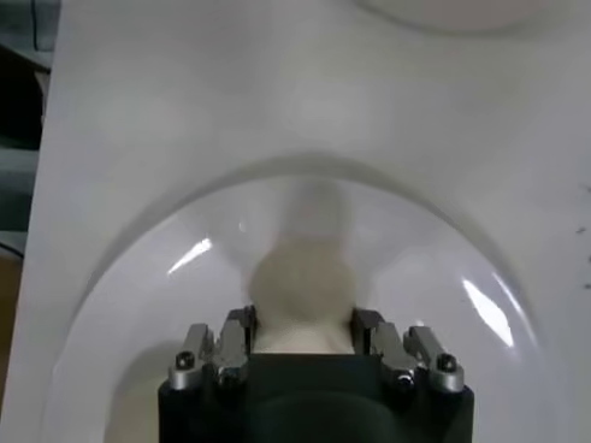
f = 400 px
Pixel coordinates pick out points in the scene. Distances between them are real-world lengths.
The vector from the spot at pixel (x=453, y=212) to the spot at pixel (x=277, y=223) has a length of 5 in.
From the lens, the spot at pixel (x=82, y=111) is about 11 in away.
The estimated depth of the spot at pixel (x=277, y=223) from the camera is 10 in.
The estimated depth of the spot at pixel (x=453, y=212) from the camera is 11 in.
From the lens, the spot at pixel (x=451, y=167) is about 12 in away.
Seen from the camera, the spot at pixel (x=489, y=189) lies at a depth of 12 in.
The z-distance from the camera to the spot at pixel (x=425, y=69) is 12 in.
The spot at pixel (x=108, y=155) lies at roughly 11 in from the camera.
